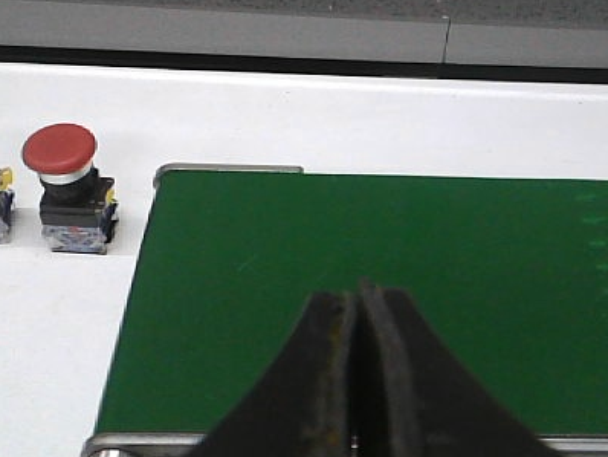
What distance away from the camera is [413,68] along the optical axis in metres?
0.579

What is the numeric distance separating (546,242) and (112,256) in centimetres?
25.2

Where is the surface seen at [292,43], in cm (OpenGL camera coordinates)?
(-0.9, 14.2, -56.8)

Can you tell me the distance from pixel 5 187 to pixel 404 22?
29.3cm

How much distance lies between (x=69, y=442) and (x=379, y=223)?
0.184 m

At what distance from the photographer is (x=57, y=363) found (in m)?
0.412

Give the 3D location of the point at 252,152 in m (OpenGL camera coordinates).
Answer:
(-0.036, 0.053, -0.520)

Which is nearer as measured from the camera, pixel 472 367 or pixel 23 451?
pixel 472 367

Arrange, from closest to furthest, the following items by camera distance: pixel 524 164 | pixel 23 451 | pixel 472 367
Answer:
pixel 472 367 < pixel 23 451 < pixel 524 164

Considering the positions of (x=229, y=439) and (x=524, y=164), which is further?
(x=524, y=164)

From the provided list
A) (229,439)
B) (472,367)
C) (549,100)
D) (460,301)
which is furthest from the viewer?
(549,100)

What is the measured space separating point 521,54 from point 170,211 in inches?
12.59

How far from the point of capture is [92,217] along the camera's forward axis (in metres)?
0.438

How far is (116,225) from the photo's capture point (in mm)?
477

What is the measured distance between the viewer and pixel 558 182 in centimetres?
40.0

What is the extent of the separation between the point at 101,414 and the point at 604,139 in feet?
1.276

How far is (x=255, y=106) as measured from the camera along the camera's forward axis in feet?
1.814

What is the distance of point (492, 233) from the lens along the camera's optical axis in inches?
14.84

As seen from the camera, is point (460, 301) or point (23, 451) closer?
point (460, 301)

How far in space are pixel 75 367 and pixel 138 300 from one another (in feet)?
0.266

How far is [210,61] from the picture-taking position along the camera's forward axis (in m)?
0.586

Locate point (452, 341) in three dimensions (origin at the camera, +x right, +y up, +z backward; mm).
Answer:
(66, -50, -335)

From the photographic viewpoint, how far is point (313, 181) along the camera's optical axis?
0.403 metres
